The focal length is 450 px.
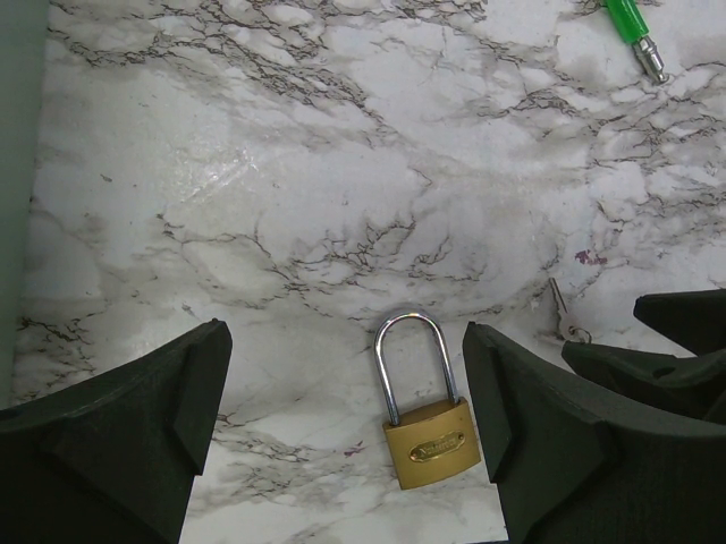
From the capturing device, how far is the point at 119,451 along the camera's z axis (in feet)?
0.27

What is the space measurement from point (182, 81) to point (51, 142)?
7.5 cm

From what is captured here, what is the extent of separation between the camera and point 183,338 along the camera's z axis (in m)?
0.12

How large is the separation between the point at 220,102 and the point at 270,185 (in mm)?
52

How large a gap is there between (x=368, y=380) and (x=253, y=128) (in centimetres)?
16.6

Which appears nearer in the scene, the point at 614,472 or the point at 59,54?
the point at 614,472

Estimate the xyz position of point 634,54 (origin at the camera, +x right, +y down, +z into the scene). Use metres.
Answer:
(0.175, -0.146, 0.288)

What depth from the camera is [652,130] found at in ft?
0.98

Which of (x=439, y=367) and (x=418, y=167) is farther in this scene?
(x=439, y=367)

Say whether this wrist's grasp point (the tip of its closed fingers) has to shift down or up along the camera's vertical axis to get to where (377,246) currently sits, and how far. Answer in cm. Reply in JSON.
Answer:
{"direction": "up", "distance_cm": 3.8}

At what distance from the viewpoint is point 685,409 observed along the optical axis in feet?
0.54

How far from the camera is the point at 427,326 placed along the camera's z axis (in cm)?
28.6

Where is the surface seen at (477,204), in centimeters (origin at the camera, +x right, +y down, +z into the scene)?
(7.0, -4.6, 28.1)

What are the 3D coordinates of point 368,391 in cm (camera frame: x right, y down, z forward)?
(0.1, 7.3, 28.4)

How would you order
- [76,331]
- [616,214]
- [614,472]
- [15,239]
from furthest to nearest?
1. [616,214]
2. [76,331]
3. [15,239]
4. [614,472]

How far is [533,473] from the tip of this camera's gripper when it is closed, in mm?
75

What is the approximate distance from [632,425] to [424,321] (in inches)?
8.50

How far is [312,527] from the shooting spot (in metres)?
0.29

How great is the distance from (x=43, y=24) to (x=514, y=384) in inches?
10.87

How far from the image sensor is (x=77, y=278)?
24.3 centimetres

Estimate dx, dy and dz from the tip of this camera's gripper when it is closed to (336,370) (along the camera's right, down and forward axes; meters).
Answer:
(-0.012, 0.039, 0.129)

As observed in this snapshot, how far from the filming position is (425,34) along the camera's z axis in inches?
10.27

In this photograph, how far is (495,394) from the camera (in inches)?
4.53

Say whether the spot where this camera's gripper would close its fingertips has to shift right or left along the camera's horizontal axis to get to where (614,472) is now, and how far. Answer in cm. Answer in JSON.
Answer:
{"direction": "right", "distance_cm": 4.1}

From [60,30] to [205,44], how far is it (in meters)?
0.07

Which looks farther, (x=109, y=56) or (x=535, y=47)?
(x=535, y=47)

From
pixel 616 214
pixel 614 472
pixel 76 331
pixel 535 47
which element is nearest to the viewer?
pixel 614 472
